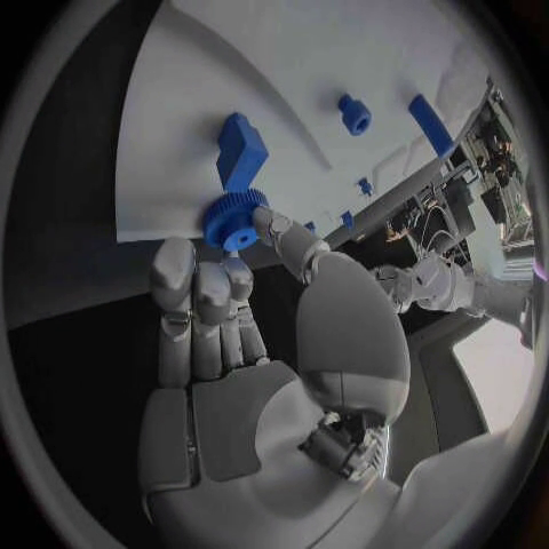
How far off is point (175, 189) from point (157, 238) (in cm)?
4.4

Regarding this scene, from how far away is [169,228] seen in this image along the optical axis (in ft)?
0.34

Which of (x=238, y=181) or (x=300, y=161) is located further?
(x=300, y=161)

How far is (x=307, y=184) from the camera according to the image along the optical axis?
13.9cm

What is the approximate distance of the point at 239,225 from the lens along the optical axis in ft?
0.38

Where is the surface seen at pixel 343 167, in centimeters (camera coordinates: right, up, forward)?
(7.2, 8.4, 12.8)

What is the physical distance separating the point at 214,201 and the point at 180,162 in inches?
1.59

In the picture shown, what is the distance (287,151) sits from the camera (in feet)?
0.30

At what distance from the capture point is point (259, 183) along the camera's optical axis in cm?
11.1

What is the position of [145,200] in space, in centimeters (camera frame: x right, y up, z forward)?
(-7.5, 3.6, 7.1)

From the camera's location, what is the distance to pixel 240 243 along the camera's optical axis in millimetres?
134

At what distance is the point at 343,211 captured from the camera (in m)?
0.26

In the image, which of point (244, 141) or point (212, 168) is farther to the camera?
point (212, 168)

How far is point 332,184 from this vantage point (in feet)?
0.52

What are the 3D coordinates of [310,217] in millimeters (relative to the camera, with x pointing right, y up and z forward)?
(61, 68, 221)

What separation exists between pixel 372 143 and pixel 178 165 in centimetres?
15.5

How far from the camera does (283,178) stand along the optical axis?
117mm

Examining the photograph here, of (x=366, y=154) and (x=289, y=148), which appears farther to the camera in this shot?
(x=366, y=154)

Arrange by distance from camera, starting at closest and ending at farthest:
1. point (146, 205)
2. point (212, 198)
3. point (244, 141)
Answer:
point (244, 141) < point (146, 205) < point (212, 198)

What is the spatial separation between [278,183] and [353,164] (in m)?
0.08

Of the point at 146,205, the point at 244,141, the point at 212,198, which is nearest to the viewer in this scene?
the point at 244,141

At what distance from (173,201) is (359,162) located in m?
0.17
